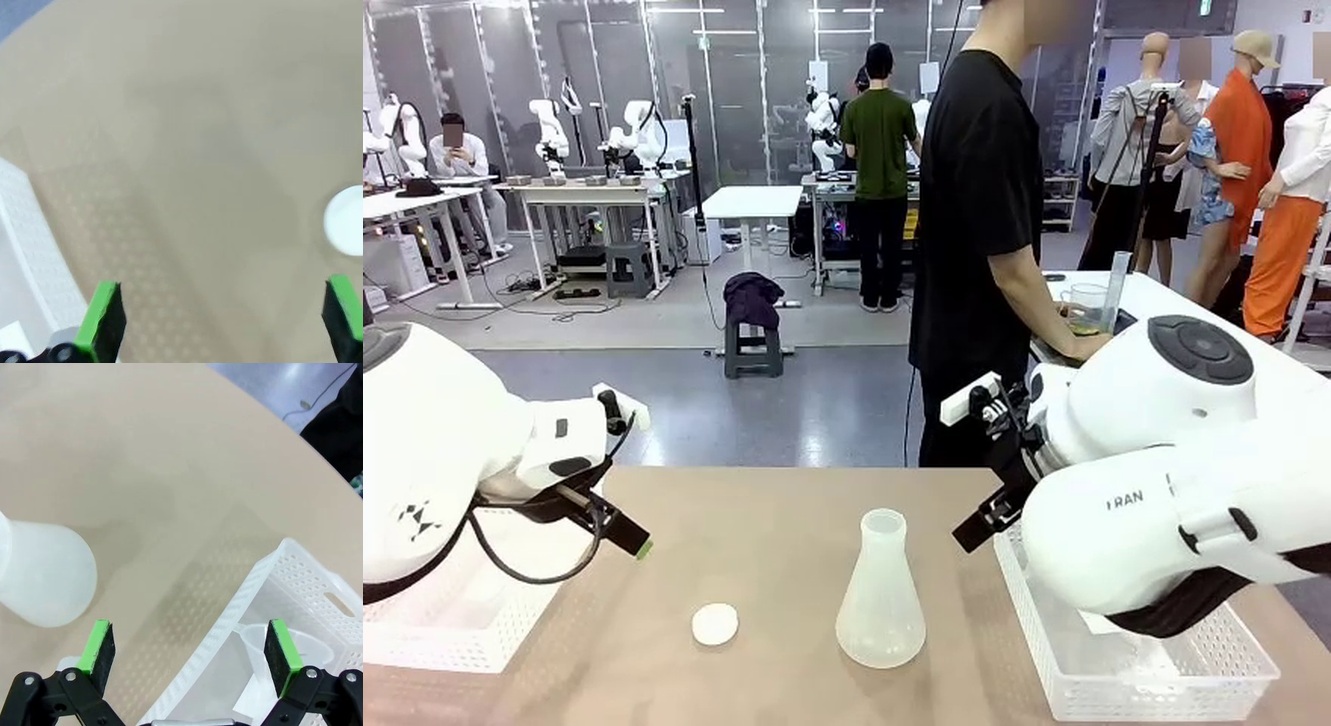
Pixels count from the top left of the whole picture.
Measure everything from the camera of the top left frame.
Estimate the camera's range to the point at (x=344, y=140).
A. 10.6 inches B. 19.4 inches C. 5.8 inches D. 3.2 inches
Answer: A.
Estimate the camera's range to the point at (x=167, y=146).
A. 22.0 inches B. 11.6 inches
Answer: B.
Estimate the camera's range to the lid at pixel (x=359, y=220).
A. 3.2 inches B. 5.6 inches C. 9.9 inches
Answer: C.
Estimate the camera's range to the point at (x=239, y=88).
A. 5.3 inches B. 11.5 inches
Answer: B.
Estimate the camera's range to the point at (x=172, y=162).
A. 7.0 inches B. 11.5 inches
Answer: B.
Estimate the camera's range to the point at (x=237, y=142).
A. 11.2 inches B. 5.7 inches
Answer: A.
